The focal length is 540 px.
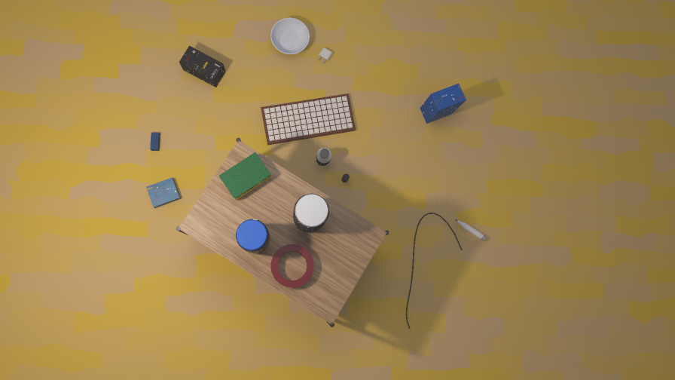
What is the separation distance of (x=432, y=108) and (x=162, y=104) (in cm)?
89.2

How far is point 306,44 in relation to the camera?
1821mm

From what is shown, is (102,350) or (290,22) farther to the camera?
(290,22)

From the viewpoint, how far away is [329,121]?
1.811 meters

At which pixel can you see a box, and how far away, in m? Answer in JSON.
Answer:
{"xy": [163, 192], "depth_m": 1.712}

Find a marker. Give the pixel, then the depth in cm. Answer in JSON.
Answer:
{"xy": [471, 230], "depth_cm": 179.1}

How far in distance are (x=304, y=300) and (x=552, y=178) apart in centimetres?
100.6

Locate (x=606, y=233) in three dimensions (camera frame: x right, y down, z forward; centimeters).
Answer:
(92.6, 14.9, 185.2)

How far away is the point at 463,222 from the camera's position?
179.7 centimetres

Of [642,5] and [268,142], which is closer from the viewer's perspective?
[268,142]

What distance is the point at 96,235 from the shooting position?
1.697 metres

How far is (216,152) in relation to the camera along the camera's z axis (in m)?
1.774

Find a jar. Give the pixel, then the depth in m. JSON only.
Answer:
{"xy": [310, 212], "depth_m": 1.310}

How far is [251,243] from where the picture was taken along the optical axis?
1287mm

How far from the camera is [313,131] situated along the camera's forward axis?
1.800 m

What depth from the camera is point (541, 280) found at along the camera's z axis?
5.922 ft

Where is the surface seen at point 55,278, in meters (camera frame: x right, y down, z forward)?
(-0.875, 0.275, 1.666)

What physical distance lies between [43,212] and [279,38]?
953 mm

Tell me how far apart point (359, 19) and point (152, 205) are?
949 millimetres

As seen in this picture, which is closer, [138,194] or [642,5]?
[138,194]
